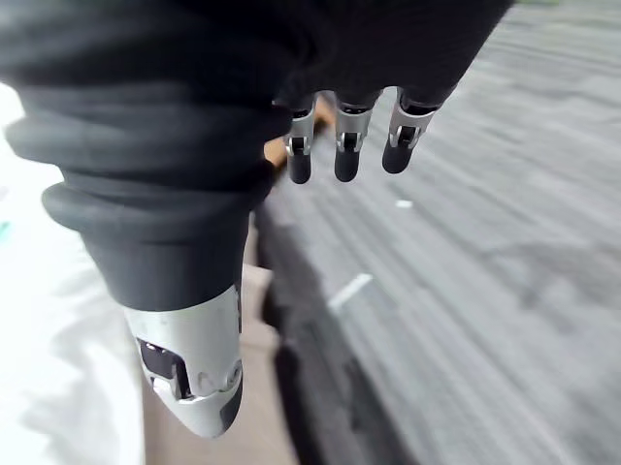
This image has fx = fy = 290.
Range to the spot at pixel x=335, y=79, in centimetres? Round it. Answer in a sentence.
Measured from the camera, the spot at pixel x=335, y=79 is 8 cm away.

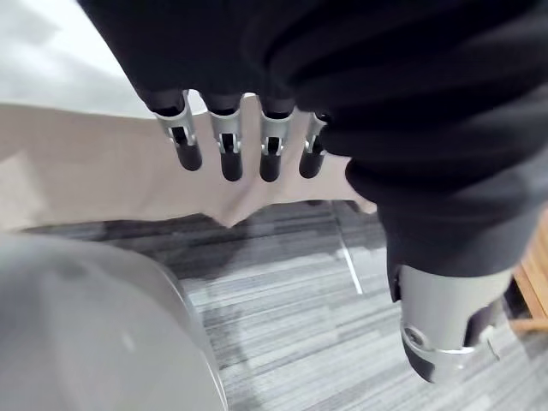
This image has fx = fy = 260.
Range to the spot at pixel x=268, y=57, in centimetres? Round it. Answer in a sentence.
Measured from the camera, the spot at pixel x=268, y=57 is 6 cm away.

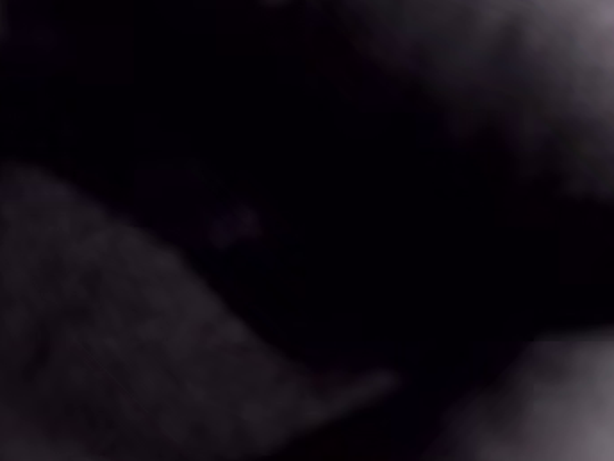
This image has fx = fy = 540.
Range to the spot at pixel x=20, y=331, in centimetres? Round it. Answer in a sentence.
Measured from the camera, the spot at pixel x=20, y=331 is 6 cm away.

